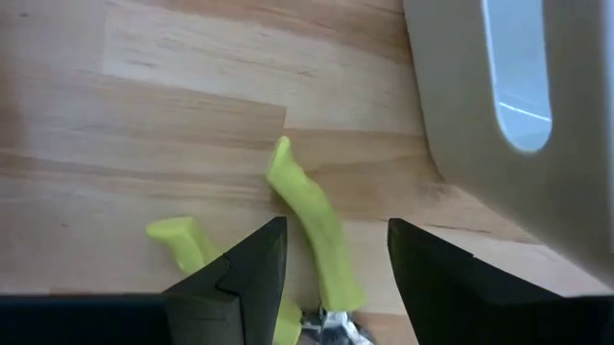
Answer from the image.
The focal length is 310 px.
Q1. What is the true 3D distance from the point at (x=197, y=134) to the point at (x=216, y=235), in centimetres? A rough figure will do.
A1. Just about 4 centimetres.

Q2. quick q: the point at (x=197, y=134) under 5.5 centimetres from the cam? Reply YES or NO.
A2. NO

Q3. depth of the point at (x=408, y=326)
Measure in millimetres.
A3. I'd say 154 millimetres.

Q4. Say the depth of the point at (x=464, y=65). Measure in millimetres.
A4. I'd say 90 millimetres.

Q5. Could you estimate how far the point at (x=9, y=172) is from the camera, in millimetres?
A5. It's 117 millimetres away.

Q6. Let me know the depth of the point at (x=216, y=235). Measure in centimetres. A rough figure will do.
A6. It's about 13 centimetres away.

